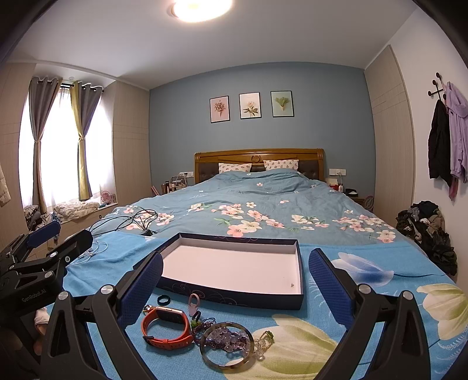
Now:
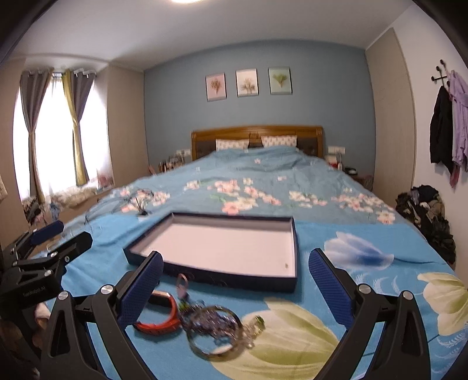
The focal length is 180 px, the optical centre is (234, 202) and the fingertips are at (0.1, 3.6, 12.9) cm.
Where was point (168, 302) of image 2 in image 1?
[180, 318]
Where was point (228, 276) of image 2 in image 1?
[237, 294]
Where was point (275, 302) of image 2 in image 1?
[283, 319]
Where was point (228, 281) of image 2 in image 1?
[238, 299]
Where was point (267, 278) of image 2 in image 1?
[274, 295]
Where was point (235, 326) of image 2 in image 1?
[246, 341]
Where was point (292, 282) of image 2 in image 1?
[298, 300]
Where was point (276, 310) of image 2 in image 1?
[284, 326]
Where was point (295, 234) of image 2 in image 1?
[299, 256]
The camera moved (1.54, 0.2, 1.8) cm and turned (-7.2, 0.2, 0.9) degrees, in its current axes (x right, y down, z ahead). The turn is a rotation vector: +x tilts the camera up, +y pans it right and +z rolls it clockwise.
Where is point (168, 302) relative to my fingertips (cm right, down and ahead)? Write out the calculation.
In image 1: (180, 318)
Lens distortion: too large to triangulate
Depth by eye ~ 19.7 cm
Right of the camera ~ -8.6 cm
Down from the camera ~ 13.0 cm
From the fingertips = (right, down, depth) - fingertips = (-8.6, 13.0, 19.7) - (0.1, 3.6, 12.9) = (-8.7, 9.4, 6.8) cm
Would closing now pinch that exact spot? no
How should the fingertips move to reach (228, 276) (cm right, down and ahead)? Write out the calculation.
In image 1: (237, 294)
Lens distortion: too large to triangulate
Depth by eye ~ 23.3 cm
Right of the camera ~ -1.0 cm
Down from the camera ~ 10.1 cm
From the fingertips = (right, down, depth) - fingertips = (-1.0, 10.1, 23.3) - (0.1, 3.6, 12.9) = (-1.1, 6.5, 10.4) cm
Would closing now pinch that exact spot? no
